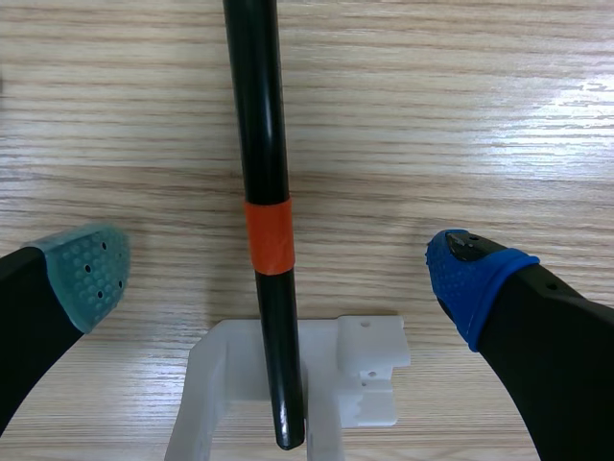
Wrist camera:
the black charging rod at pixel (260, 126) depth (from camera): 9.1 centimetres
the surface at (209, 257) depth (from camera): 14.4 centimetres
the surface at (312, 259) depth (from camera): 14.6 centimetres
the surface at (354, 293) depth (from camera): 15.7 centimetres
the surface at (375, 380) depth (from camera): 16.7 centimetres
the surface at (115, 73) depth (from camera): 10.8 centimetres
